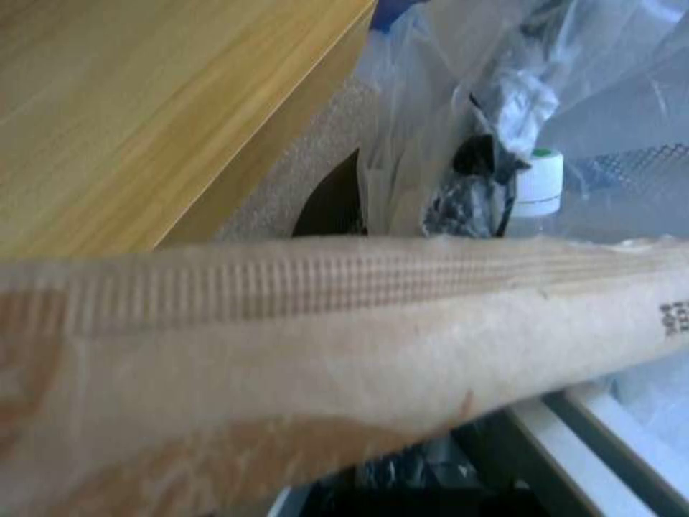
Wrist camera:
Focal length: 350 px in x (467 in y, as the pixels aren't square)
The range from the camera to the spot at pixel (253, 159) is 13 inches.
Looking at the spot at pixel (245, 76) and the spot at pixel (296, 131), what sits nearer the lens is the spot at pixel (245, 76).
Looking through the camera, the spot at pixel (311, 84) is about 14 inches away.
